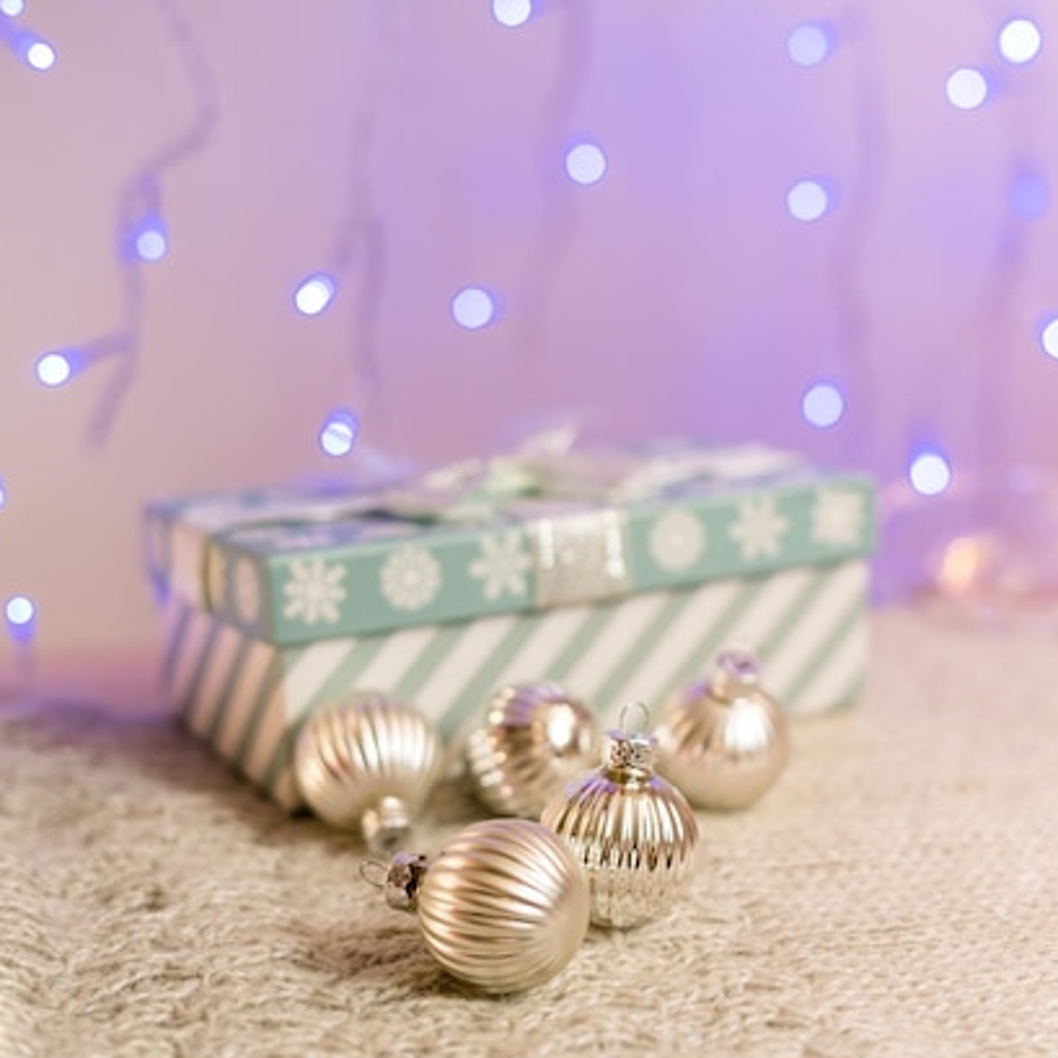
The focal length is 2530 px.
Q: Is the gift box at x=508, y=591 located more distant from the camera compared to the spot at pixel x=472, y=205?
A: No
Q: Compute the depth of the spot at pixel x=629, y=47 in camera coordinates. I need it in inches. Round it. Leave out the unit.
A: 34
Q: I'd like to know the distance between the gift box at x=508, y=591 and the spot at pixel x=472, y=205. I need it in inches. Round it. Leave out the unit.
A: 7
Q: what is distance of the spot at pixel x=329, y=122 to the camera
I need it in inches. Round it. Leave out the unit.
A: 32
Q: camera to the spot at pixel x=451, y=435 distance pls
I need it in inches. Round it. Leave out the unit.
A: 34
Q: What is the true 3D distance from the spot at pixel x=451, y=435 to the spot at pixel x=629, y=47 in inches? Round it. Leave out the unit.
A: 6
